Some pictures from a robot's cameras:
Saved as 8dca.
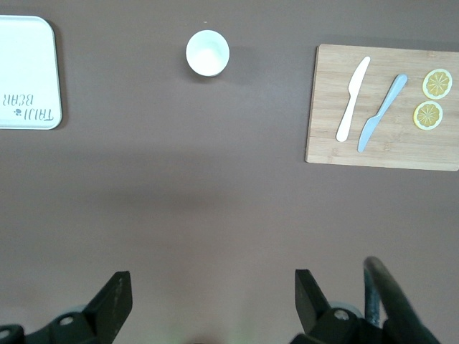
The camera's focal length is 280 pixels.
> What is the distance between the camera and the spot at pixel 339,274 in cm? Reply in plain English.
The spot at pixel 339,274 has a depth from the camera of 65.2 cm.
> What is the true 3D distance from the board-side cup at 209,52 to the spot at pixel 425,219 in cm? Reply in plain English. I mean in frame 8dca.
The board-side cup at 209,52 and the spot at pixel 425,219 are 59.5 cm apart.
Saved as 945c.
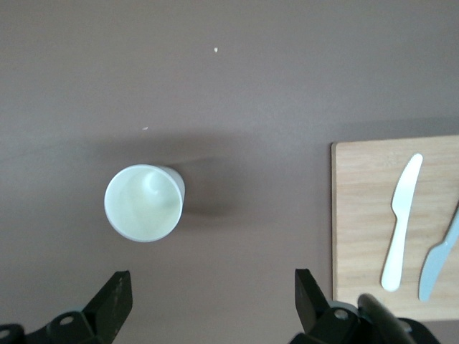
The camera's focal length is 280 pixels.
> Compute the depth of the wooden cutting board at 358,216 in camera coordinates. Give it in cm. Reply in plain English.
The depth of the wooden cutting board at 358,216 is 34.1 cm.
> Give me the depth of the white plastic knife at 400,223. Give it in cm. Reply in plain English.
The distance between the lens and the white plastic knife at 400,223 is 34.0 cm.
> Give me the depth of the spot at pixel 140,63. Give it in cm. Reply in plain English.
The photo places the spot at pixel 140,63 at a depth of 33.1 cm.
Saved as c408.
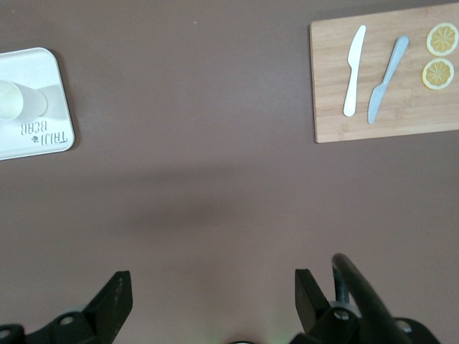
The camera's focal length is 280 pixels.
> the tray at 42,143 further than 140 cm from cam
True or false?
False
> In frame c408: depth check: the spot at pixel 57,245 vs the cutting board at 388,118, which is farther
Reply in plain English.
From the camera's viewpoint, the farther of the spot at pixel 57,245 and the cutting board at 388,118 is the spot at pixel 57,245.
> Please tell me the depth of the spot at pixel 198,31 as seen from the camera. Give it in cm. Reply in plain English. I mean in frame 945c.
The distance from the camera to the spot at pixel 198,31 is 32.7 cm.
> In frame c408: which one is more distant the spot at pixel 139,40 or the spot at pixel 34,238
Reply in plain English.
Between the spot at pixel 139,40 and the spot at pixel 34,238, the more distant from the lens is the spot at pixel 34,238.
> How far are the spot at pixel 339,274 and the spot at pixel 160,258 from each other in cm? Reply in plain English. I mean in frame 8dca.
Measured point to point, the spot at pixel 339,274 and the spot at pixel 160,258 are 42.6 cm apart.
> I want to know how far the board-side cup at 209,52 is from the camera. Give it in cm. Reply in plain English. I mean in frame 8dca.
Along the camera's viewing axis, the board-side cup at 209,52 is 52.8 cm out.
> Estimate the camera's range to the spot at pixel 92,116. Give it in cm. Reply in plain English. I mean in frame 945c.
Measured from the camera, the spot at pixel 92,116 is 33.9 cm away.
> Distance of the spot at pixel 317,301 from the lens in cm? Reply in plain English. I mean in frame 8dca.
The spot at pixel 317,301 lies at roughly 11.4 cm from the camera.
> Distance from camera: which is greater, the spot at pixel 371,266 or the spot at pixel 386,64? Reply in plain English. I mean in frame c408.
Out of the spot at pixel 371,266 and the spot at pixel 386,64, the one further from the camera is the spot at pixel 371,266.
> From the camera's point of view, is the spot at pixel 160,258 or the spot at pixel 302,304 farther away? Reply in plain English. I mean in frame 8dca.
From the camera's viewpoint, the farther of the spot at pixel 302,304 and the spot at pixel 160,258 is the spot at pixel 160,258.
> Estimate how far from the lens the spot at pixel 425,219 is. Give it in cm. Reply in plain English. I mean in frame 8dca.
The camera is separated from the spot at pixel 425,219 by 62.4 cm.
